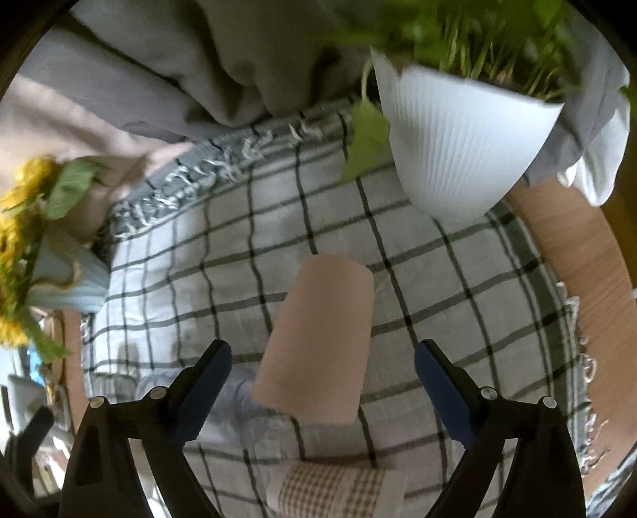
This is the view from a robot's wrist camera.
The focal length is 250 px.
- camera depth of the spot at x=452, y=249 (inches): 8
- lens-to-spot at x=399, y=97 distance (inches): 4
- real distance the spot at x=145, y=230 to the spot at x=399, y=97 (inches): 15
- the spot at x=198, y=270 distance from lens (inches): 10
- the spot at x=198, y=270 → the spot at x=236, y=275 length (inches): 2
